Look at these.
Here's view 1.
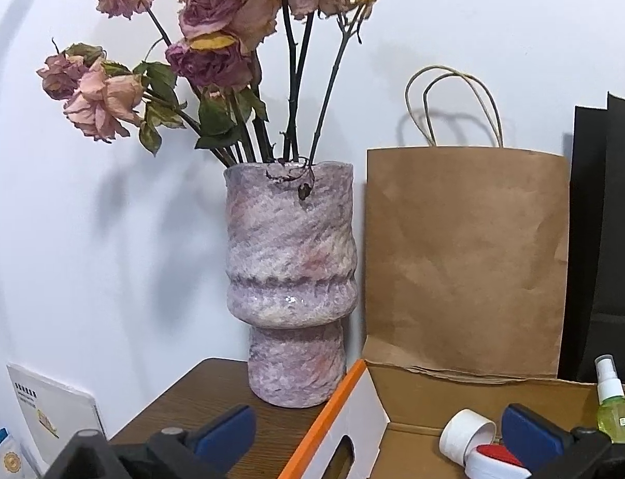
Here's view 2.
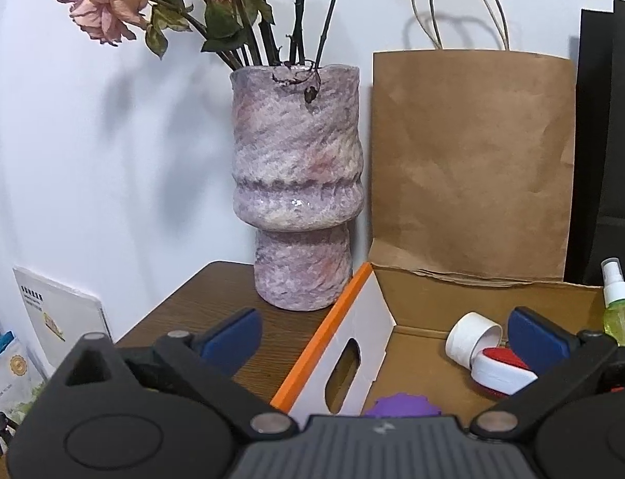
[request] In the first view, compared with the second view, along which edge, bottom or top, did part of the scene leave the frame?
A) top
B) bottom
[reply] B)
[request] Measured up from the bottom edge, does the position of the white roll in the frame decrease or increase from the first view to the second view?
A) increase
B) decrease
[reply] A)
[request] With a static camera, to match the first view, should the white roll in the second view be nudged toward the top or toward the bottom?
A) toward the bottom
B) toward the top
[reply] A)
